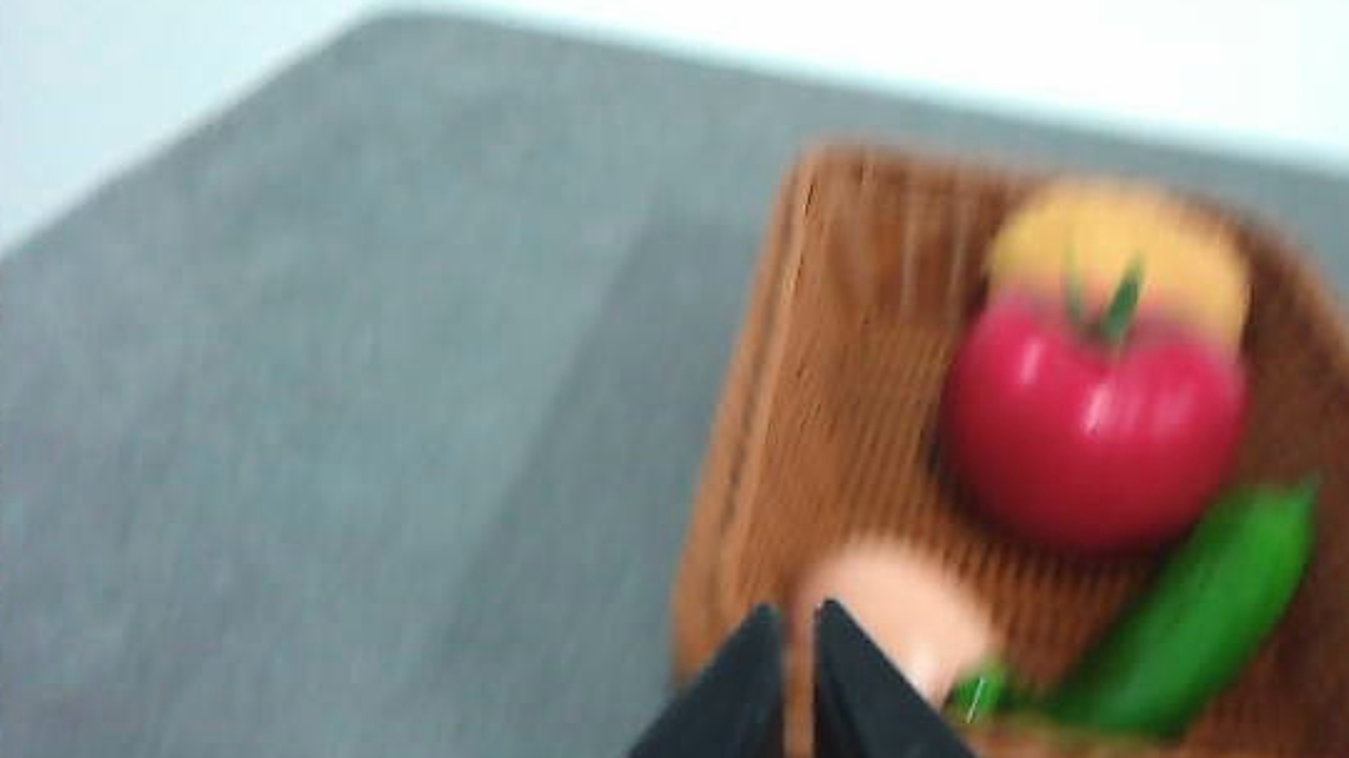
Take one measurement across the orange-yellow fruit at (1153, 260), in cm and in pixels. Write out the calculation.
True size ≈ 9.4 cm
Edge pixels: (1004, 225), (1251, 284)
Size in the image = sqrt((1251 - 1004)^2 + (284 - 225)^2) = 254 px
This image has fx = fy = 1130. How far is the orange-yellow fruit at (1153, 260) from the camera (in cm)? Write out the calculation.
Distance from the camera = focal length * true size / size in the image = 1130 * 9.4 / 254 = 41.8 cm
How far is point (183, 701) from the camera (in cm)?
26.1
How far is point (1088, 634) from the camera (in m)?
0.321
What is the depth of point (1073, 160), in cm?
70.5
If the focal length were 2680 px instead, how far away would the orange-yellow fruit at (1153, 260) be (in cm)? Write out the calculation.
Distance from the camera = focal length * true size / size in the image = 2680 * 9.4 / 254 = 99.2 cm
